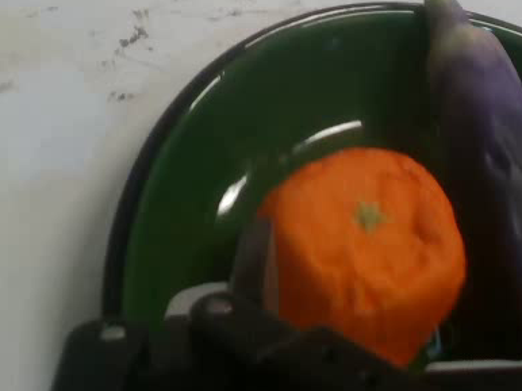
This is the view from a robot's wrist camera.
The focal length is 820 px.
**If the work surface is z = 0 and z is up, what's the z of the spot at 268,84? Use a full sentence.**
The spot at 268,84 is 2.1 centimetres above the work surface.

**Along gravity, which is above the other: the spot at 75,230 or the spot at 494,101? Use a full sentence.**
The one that's higher is the spot at 494,101.

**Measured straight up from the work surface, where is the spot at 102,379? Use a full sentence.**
Relative to the work surface, the height of the spot at 102,379 is 12.0 centimetres.

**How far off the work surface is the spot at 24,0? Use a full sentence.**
The spot at 24,0 is 0.0 centimetres above the work surface.

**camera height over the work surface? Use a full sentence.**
The camera is 23.4 centimetres above the work surface.

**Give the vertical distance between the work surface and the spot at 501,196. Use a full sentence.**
Measured up from the work surface, the spot at 501,196 is at 4.1 centimetres.

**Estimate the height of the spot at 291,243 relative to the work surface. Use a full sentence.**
Relative to the work surface, the height of the spot at 291,243 is 4.6 centimetres.

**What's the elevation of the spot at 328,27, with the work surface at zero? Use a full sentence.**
Relative to the work surface, the height of the spot at 328,27 is 2.8 centimetres.

